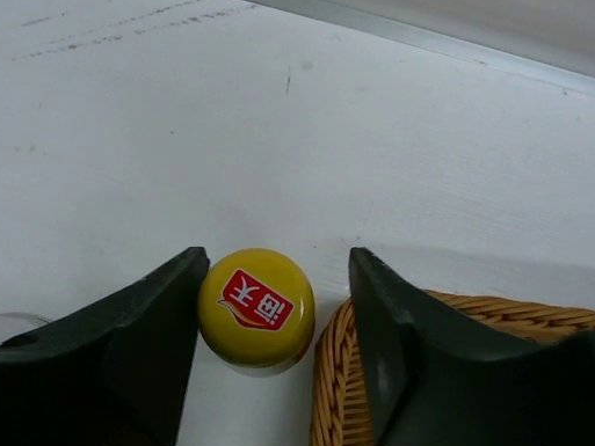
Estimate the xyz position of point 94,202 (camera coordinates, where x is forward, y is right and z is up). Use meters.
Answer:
(0.321, -0.146, 0.015)

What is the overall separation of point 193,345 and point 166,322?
0.099 feet

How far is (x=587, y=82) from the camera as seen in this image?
37.6cm

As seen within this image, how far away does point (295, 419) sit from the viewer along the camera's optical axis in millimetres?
294

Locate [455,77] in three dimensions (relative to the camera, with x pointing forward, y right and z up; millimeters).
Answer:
(366, 129, 119)

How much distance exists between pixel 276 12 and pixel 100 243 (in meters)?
0.232

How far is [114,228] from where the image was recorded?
12.46 inches

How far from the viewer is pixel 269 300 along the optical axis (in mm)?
125

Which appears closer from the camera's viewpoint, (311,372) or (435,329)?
(435,329)

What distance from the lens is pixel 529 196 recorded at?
34.3 centimetres

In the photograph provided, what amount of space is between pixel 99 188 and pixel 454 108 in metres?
0.279

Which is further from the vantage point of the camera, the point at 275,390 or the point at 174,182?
the point at 174,182

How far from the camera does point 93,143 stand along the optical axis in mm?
332

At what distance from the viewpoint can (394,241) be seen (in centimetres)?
32.7

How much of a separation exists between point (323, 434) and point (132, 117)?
10.09 inches

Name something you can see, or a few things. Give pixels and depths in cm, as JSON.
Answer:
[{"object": "yellow-capped sauce bottle", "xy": [255, 307], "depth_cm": 12.5}]

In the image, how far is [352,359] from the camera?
259 millimetres

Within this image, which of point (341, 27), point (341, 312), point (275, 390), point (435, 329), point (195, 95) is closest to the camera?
point (435, 329)
